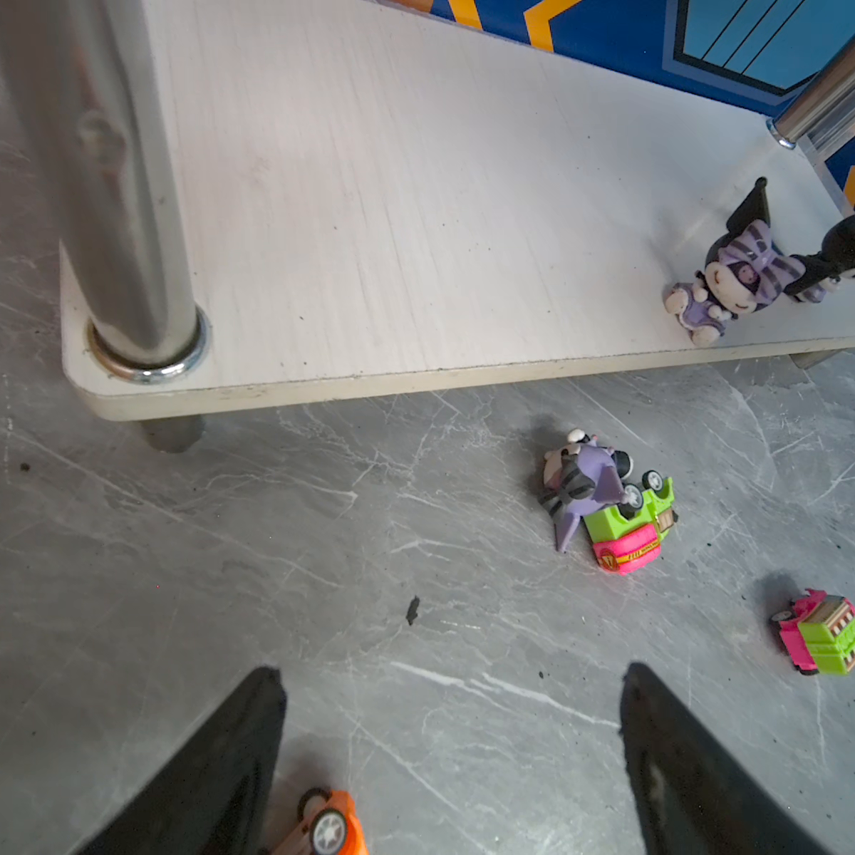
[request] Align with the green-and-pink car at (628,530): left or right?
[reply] right
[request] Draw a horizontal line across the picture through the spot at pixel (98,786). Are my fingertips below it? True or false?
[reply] false
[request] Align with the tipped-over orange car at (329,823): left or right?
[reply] left
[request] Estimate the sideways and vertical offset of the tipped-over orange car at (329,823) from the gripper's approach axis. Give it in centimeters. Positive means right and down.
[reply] -3.6, 7.9
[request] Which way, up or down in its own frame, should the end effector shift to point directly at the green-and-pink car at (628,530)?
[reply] down
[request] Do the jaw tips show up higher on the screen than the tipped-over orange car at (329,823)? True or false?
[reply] true
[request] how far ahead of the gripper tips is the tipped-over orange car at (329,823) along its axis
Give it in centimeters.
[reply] 1.7
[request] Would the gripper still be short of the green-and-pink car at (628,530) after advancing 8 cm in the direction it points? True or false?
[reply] true
